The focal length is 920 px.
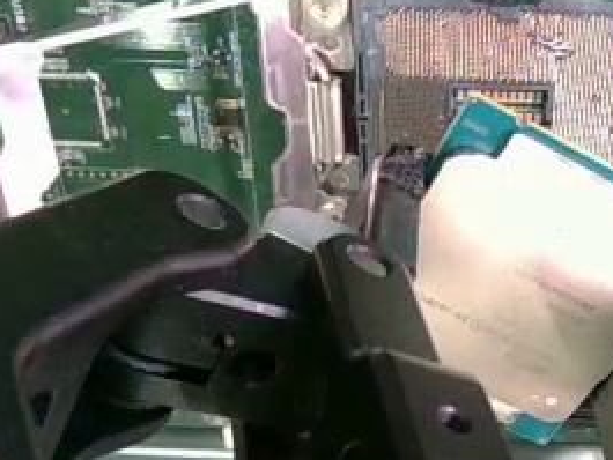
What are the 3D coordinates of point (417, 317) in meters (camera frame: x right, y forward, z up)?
(0.013, 0.105, -0.010)

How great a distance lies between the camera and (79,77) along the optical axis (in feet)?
0.676

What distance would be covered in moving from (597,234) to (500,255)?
0.016 m

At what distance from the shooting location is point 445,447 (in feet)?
0.263

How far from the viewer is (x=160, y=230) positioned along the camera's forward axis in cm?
10.4

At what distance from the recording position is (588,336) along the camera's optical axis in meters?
0.148

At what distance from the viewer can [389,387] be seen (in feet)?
0.285

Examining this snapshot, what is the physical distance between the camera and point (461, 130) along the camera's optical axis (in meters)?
0.137

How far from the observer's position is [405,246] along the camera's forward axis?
129 mm

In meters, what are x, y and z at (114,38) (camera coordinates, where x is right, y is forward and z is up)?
(-0.038, 0.200, 0.038)

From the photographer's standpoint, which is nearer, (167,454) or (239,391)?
(239,391)

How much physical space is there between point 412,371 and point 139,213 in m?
0.036

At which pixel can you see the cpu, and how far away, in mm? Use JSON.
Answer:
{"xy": [542, 280], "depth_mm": 144}

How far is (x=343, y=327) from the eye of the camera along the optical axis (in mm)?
98

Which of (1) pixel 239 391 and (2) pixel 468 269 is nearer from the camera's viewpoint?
(1) pixel 239 391

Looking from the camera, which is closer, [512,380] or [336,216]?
[512,380]

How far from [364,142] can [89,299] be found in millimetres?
116
